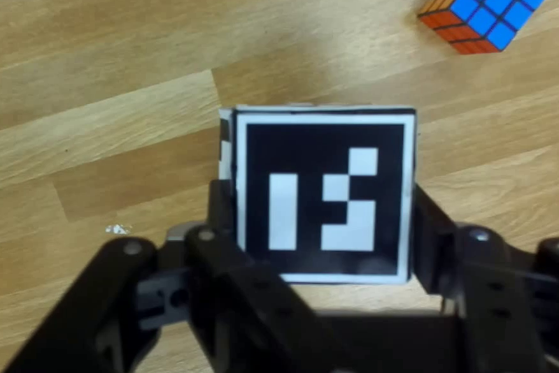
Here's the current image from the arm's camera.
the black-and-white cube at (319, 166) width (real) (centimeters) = 5.5
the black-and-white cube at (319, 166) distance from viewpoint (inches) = 5.7
